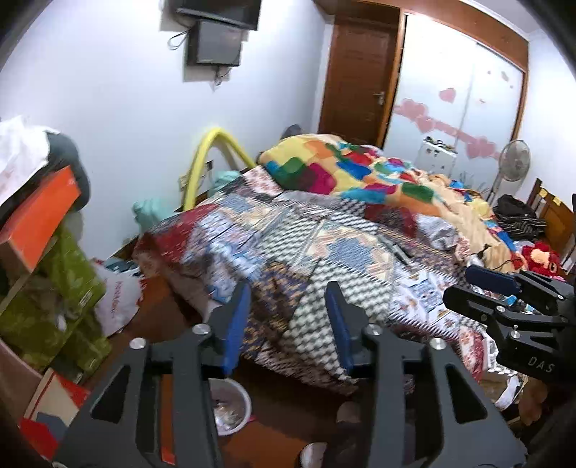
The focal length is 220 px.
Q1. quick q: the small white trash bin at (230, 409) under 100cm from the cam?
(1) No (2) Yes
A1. 2

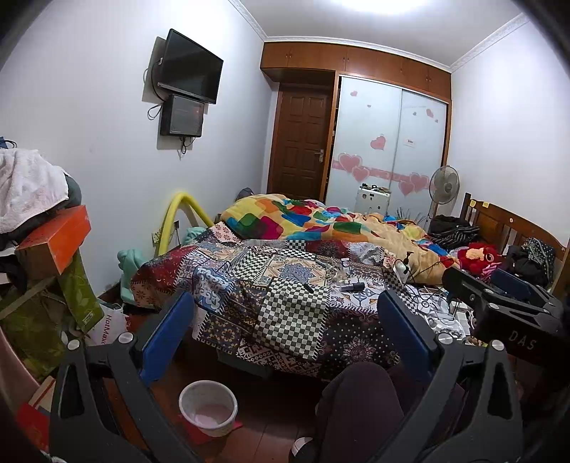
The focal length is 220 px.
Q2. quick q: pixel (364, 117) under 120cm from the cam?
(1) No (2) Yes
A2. 1

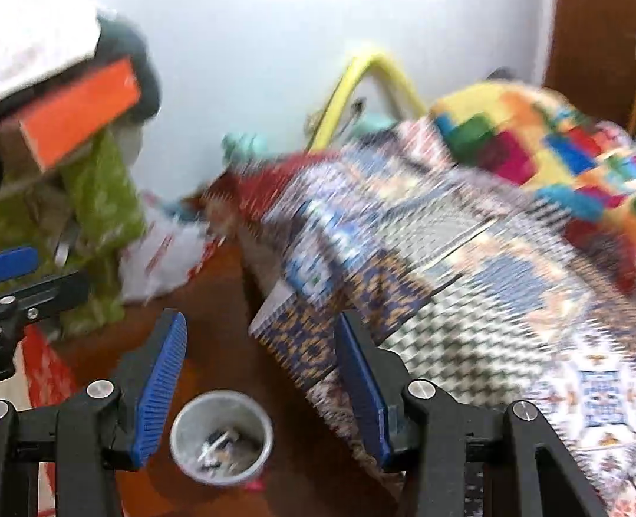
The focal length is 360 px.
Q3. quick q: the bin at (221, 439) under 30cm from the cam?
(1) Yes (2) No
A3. 2

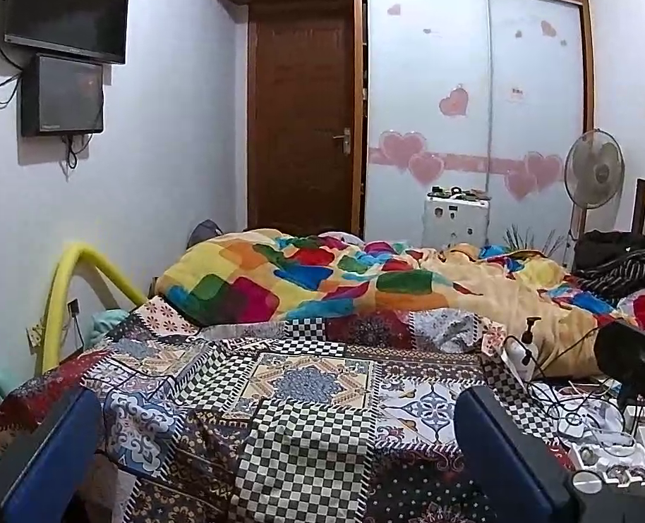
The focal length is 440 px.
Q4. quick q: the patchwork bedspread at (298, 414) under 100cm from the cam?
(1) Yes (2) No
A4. 1

